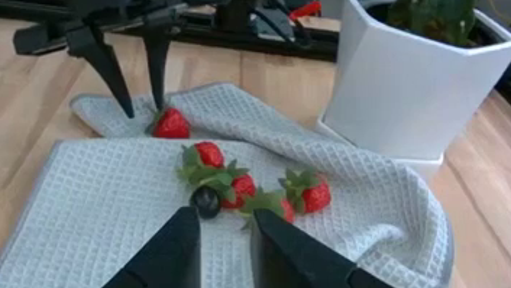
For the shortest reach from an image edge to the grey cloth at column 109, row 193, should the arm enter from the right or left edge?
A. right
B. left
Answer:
B
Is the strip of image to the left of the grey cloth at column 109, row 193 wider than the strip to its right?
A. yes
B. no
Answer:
B
